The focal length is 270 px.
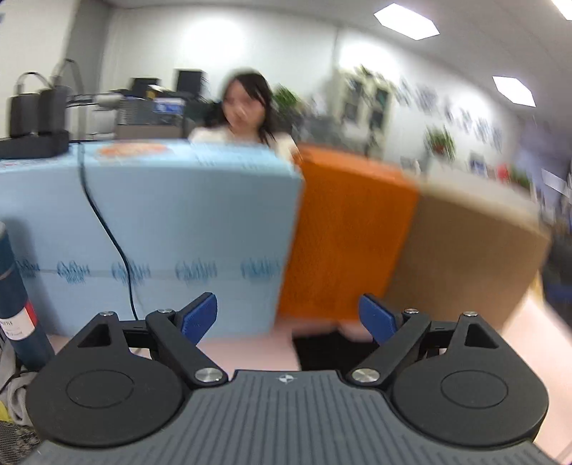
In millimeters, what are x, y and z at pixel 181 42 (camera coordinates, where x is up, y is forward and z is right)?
(2744, 2892, -1513)

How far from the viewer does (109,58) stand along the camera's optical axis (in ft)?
8.42

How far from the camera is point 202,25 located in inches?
111.73

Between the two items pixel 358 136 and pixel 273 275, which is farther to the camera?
pixel 358 136

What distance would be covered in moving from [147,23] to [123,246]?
4.28m

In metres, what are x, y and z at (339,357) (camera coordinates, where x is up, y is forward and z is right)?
(-0.204, 0.405, 0.085)

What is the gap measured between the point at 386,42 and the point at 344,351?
444.2cm

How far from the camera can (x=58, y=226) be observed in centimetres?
23.9

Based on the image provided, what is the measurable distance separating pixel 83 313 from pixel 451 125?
16.788 feet

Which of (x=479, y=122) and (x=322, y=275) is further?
(x=479, y=122)

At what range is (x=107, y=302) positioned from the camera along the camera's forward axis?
300mm

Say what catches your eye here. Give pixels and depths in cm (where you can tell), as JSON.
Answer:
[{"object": "brown taped cardboard carton", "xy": [461, 250], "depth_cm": 43.2}, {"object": "orange printed carton", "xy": [347, 236], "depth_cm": 42.3}, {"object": "light blue printed carton", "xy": [172, 229], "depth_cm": 29.9}, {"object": "pale pink tabletop", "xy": [247, 352], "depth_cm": 39.8}, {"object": "black cable", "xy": [109, 235]}]

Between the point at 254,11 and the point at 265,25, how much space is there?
0.31 m

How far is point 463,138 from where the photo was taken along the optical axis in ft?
12.74

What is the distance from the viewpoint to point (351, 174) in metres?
0.39

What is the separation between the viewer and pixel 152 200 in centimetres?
27.7

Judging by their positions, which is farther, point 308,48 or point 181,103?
point 308,48

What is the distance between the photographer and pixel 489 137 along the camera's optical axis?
12.712 feet
